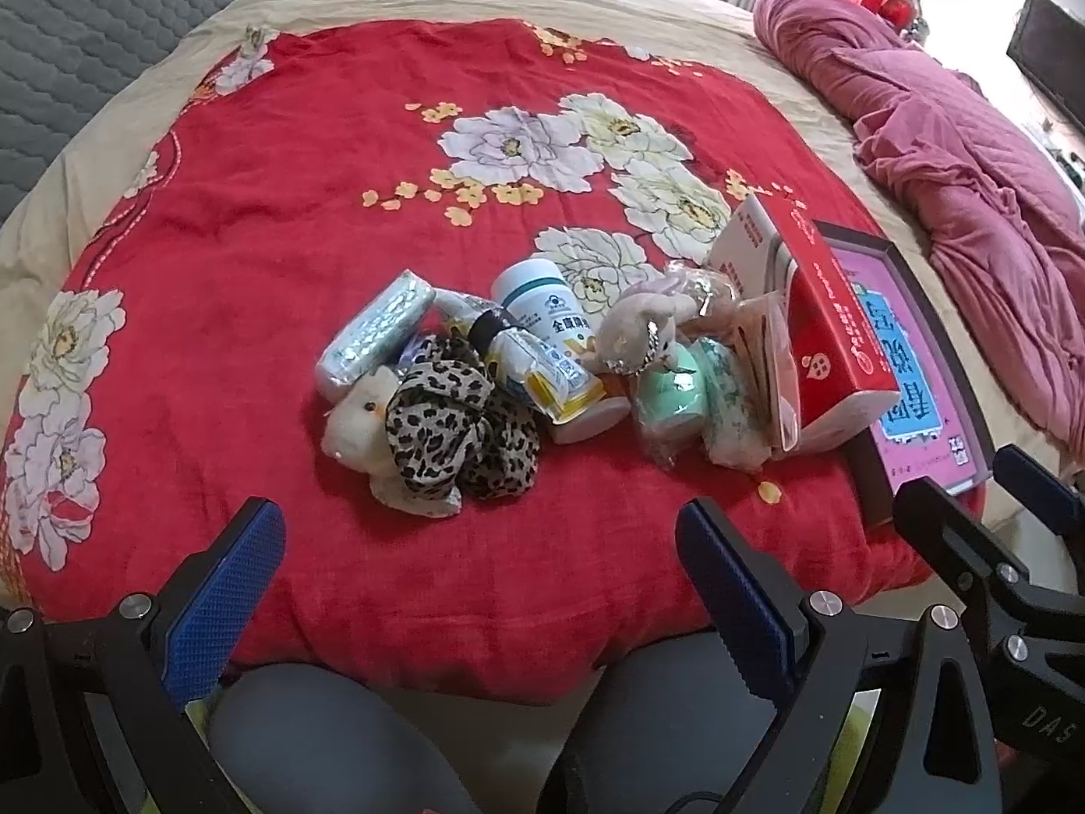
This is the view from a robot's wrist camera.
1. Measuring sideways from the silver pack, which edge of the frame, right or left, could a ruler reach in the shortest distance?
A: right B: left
B: left
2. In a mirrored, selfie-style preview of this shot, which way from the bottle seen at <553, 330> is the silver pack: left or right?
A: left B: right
B: right
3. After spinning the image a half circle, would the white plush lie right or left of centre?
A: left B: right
B: right
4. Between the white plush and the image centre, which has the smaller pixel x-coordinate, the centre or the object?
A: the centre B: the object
B: the object
